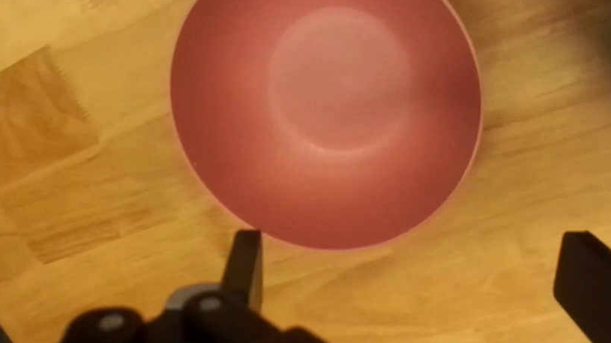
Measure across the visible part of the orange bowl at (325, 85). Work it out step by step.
True span ~ 17.5 cm
Edges: (172, 104), (479, 84)
Span in the image = sqrt((479 - 172)**2 + (104 - 84)**2) = 308 px
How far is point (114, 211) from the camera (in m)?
0.458
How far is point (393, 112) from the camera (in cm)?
35.8
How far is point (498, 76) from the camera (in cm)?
33.5
